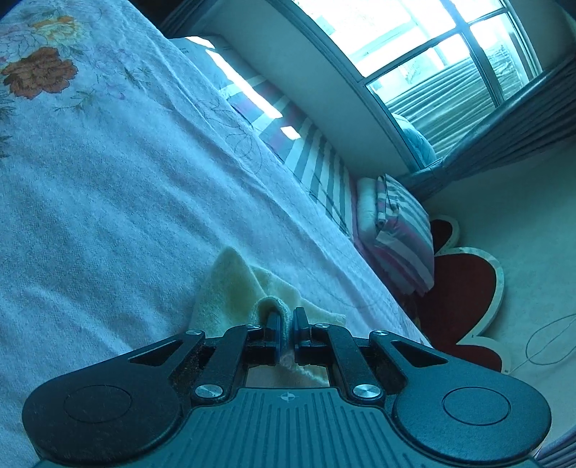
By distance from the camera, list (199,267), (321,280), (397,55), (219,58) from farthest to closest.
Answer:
(397,55) → (219,58) → (321,280) → (199,267)

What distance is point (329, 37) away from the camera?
1234 millimetres

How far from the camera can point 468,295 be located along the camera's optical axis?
4.197 feet

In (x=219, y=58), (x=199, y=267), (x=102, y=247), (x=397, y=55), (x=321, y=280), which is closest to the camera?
(x=102, y=247)

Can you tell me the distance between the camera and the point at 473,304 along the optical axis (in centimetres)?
122.1

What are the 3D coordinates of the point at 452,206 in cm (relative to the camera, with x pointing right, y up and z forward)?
(124.9, 32.5, 176.1)

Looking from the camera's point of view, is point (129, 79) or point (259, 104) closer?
point (129, 79)

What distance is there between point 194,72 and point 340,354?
0.900ft

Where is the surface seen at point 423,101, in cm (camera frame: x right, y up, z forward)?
(146.2, 160.0, 232.0)

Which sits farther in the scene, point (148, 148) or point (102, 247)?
point (148, 148)

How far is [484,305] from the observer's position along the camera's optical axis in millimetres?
1163

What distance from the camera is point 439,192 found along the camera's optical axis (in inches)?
67.57

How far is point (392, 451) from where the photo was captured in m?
0.042

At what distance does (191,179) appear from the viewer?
0.157m

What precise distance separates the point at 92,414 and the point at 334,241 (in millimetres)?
263

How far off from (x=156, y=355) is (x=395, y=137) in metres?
1.882

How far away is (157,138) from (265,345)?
13.9 cm

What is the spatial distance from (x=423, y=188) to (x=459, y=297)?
80.9 cm

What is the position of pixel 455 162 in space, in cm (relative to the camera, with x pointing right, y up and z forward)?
(114.1, 59.3, 152.1)

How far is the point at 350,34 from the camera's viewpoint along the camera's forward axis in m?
1.275

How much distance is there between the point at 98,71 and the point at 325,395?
0.221 metres

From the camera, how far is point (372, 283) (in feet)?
1.063

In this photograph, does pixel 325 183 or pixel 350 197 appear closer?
pixel 325 183
